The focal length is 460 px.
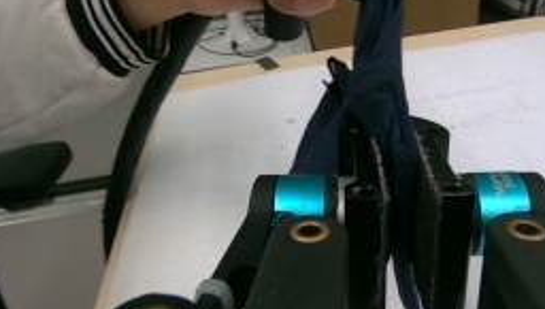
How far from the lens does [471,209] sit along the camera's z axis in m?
0.07

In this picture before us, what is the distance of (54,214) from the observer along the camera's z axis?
169.9cm

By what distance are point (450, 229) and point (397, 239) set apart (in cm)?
1.9

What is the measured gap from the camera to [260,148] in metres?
0.45

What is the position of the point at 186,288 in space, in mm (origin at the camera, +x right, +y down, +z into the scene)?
(-56, 90, 324)

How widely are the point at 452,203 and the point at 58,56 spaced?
31.6 cm

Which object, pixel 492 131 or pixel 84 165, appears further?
pixel 84 165

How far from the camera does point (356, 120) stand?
0.340 feet

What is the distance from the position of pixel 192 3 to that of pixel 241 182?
0.561 feet

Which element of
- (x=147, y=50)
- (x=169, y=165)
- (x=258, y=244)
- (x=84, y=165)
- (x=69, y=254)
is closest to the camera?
(x=258, y=244)

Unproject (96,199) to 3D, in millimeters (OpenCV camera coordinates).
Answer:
(-602, 154, 1721)

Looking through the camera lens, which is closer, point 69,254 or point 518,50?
point 518,50

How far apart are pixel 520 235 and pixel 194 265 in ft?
0.98

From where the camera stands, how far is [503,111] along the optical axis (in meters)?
0.43

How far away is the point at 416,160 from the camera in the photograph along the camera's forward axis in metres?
0.09

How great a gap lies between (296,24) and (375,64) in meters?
0.18

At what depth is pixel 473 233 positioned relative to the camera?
7.6cm

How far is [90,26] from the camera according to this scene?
315 mm

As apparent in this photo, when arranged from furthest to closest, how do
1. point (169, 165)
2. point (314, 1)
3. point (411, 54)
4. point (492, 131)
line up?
point (411, 54)
point (169, 165)
point (492, 131)
point (314, 1)

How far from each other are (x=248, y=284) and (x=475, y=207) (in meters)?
0.04

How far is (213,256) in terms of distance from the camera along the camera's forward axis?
1.128ft

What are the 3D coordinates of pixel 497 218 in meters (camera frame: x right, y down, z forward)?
(0.034, 0.010, 0.066)
